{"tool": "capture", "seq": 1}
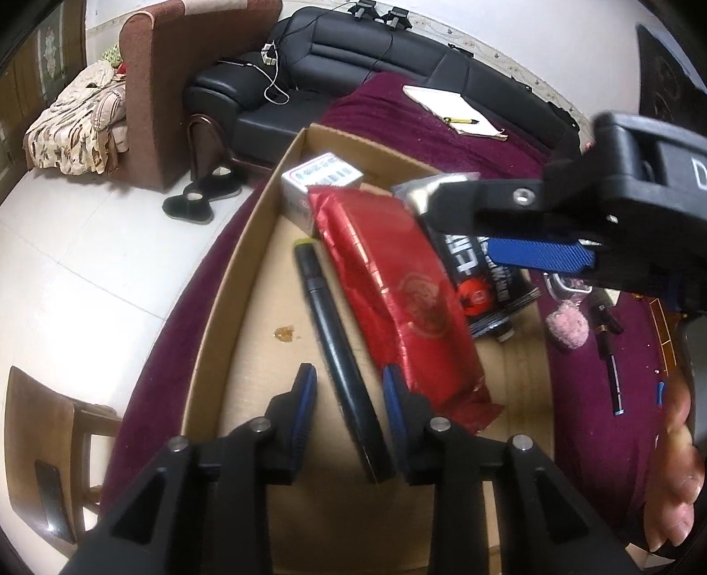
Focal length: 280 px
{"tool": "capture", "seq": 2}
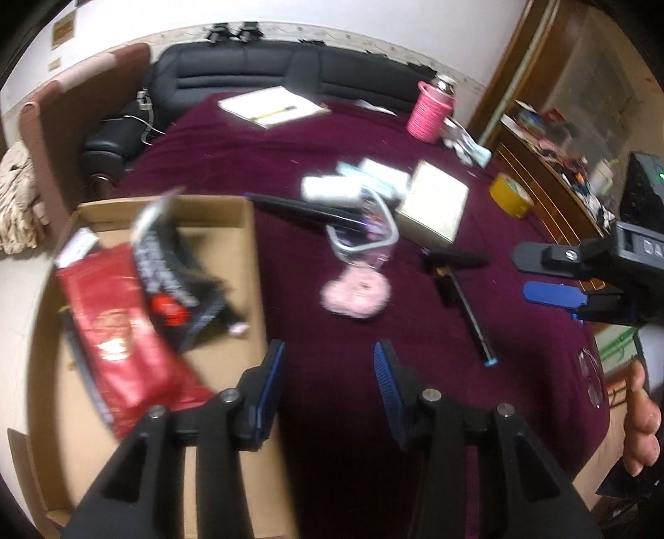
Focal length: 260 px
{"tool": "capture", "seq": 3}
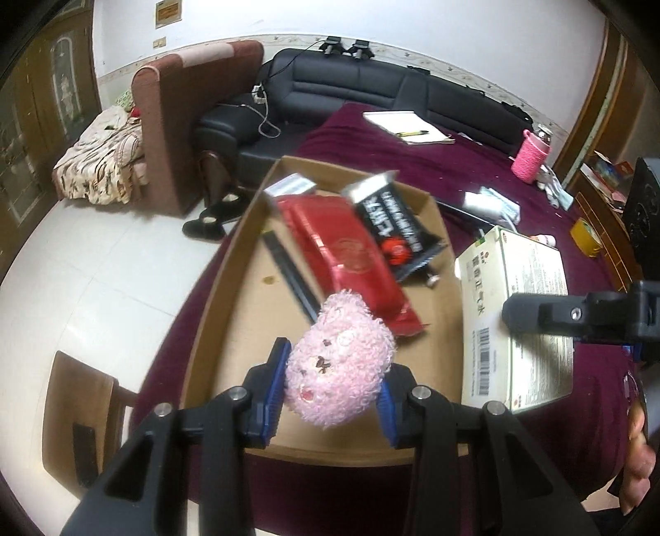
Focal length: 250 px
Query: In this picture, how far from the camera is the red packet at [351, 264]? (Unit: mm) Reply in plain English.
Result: 214mm or so.
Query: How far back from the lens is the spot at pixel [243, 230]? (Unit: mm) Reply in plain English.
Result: That's 218mm.
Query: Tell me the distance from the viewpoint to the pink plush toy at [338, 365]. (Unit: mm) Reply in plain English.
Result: Around 93mm.
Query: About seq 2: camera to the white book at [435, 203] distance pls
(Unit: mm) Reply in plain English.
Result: 286mm or so.
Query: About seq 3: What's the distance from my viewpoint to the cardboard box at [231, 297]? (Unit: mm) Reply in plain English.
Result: Maybe 204mm.
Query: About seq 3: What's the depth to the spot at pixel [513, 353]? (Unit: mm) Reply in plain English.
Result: That's 95mm.
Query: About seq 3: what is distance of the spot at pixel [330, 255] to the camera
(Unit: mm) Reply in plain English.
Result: About 212mm from the camera.
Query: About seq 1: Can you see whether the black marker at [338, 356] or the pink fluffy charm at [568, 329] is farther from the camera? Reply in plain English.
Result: That would be the pink fluffy charm.
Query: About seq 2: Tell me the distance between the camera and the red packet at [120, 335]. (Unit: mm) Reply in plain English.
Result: Around 131mm.
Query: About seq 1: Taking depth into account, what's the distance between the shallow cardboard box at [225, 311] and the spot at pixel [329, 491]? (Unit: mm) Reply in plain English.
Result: Estimated: 105mm.
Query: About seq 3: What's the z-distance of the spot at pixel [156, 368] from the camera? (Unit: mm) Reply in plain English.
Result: Maybe 170mm.
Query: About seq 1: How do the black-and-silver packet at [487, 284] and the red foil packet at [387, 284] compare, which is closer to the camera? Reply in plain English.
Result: The red foil packet, I think.
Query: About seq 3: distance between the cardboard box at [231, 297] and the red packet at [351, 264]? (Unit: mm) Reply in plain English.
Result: About 106mm.
